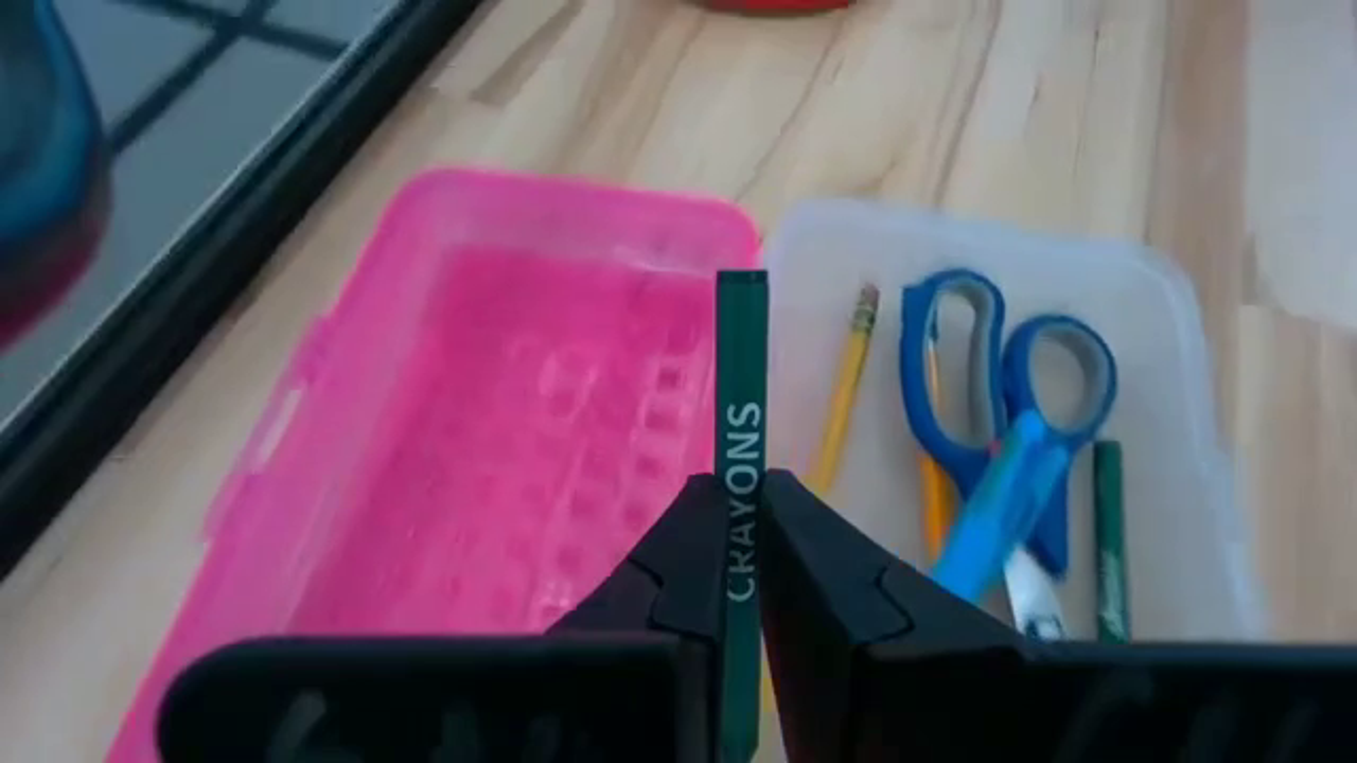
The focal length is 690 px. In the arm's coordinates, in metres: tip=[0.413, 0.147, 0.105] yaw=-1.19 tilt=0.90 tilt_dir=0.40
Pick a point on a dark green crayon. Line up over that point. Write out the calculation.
Dark green crayon: pixel (738, 458)
Spot straight below the gripper: (746, 507)
Error right in the picture ≈ -0.002 m
Error up in the picture ≈ 0.001 m
Picture right, in the arm's axes = (cos(yaw), sin(yaw)) = (cos(-1.19), sin(-1.19)) = (0.372, -0.928)
Picture up, in the arm's axes = (-sin(yaw), cos(yaw)) = (0.928, 0.372)
Move = error right × picture right + error up × picture up = -0.002 × (0.372, -0.928) + 0.001 × (0.928, 0.372) = (0.000, 0.002) m
New position = tip + move = (0.413, 0.147) + (0.000, 0.002) = (0.413, 0.149) m
Length of the move = √(0.000² + 0.002²) = 0.002 m
Lined up before the move (within 0.02 m)? 0.002 < 0.02, so yes
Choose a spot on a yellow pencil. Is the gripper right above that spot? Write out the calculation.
Yellow pencil: pixel (844, 393)
Spot straight below the gripper: (746, 507)
Error right in the picture ≈ 0.040 m
Error up in the picture ≈ 0.075 m
Picture right, in the arm's axes = (cos(yaw), sin(yaw)) = (cos(-1.19), sin(-1.19)) = (0.372, -0.928)
Picture up, in the arm's axes = (-sin(yaw), cos(yaw)) = (0.928, 0.372)
Move = error right × picture right + error up × picture up = 0.040 × (0.372, -0.928) + 0.075 × (0.928, 0.372) = (0.084, -0.009) m
New position = tip + move = (0.413, 0.147) + (0.084, -0.009) = (0.497, 0.138) m
Length of the move = √(0.084² + (-0.009)²) = 0.084 m
Lined up (within 0.02 m)? 0.084 ≥ 0.02, so no
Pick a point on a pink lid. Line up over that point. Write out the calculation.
Pink lid: pixel (520, 414)
Spot straight below the gripper: (746, 507)
Error right in the picture ≈ -0.067 m
Error up in the picture ≈ 0.071 m
Picture right, in the arm's axes = (cos(yaw), sin(yaw)) = (cos(-1.19), sin(-1.19)) = (0.372, -0.928)
Picture up, in the arm's axes = (-sin(yaw), cos(yaw)) = (0.928, 0.372)
Move = error right × picture right + error up × picture up = -0.067 × (0.372, -0.928) + 0.071 × (0.928, 0.372) = (0.041, 0.089) m
New position = tip + move = (0.413, 0.147) + (0.041, 0.089) = (0.454, 0.236) m
Length of the move = √(0.041² + 0.089²) = 0.098 m
Lined up before the move (within 0.02 m)? 0.098 ≥ 0.02, so no
